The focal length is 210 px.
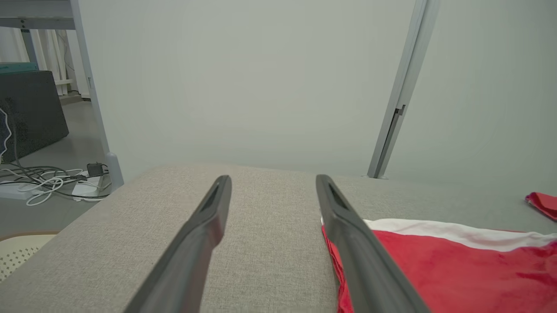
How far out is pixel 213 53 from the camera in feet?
2.078

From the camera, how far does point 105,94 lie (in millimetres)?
688

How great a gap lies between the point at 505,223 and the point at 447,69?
50.8 cm

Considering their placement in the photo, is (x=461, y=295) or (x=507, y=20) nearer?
(x=461, y=295)

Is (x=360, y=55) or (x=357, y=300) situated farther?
(x=360, y=55)

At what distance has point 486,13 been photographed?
1.872 feet

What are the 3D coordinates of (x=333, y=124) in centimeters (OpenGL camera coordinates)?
(18.5, 13.6, -71.5)

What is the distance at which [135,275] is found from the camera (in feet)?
0.717

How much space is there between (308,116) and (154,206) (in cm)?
52.9

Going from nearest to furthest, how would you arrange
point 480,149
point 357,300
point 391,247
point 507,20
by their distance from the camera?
point 357,300 < point 391,247 < point 507,20 < point 480,149

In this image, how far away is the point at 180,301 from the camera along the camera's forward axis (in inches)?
2.18

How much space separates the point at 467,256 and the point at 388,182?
0.224 m

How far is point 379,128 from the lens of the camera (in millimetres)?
716

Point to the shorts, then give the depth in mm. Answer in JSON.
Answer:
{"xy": [447, 265], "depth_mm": 238}

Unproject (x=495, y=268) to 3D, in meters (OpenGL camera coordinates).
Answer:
(0.255, -0.121, -0.235)

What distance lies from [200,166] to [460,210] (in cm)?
52.2

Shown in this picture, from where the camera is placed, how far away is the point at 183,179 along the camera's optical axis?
0.414m

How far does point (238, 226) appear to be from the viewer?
293 mm
